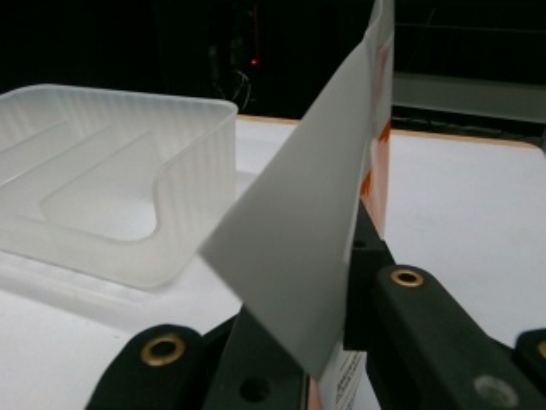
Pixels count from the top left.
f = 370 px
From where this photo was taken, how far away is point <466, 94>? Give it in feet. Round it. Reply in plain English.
It's about 5 feet away.
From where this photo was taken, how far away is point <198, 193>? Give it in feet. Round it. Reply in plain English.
It's about 1 foot away.
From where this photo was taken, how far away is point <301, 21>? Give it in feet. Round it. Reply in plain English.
It's about 5 feet away.
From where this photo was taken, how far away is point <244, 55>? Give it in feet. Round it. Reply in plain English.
It's about 7 feet away.
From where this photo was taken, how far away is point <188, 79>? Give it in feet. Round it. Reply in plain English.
It's about 5 feet away.
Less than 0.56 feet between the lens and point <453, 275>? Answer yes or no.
No.
